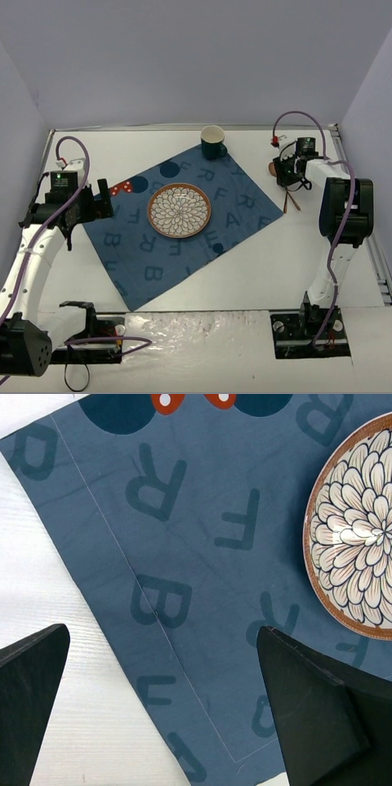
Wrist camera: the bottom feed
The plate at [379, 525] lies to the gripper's right.
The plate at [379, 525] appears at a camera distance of 309 mm.
